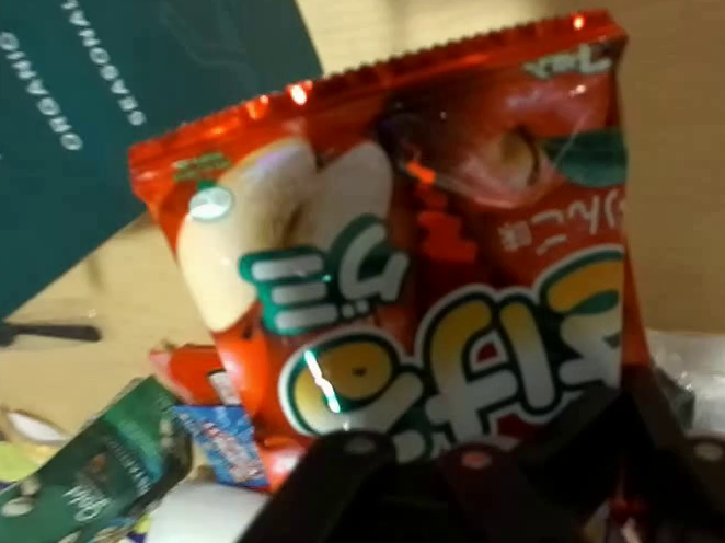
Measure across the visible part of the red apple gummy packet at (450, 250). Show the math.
Actual size ≈ 7.8 cm
Edges: (203, 316), (624, 205)
Size in the image = √((624 - 203)² + (316 - 205)²) = 435 px
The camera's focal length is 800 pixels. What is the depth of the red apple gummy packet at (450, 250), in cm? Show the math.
Distance from the camera = focal length · actual size / size in the image = 800 · 7.8 / 435 = 14.3 cm
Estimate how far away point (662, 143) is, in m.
0.400
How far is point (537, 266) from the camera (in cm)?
14.6
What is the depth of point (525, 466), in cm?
12.7
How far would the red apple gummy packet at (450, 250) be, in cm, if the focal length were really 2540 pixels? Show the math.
Distance from the camera = focal length · actual size / size in the image = 2540 · 7.8 / 435 = 45.5 cm
